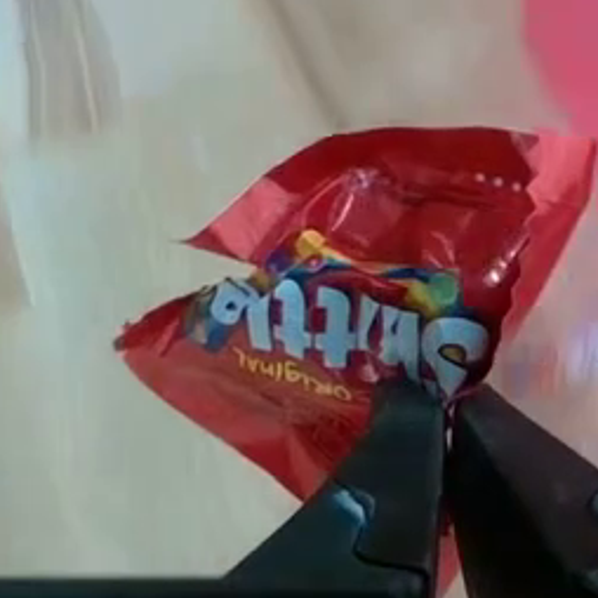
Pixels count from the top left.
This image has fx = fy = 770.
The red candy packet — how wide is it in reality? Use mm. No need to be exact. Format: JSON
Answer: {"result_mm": 43}
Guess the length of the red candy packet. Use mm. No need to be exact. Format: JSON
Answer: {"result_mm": 61}
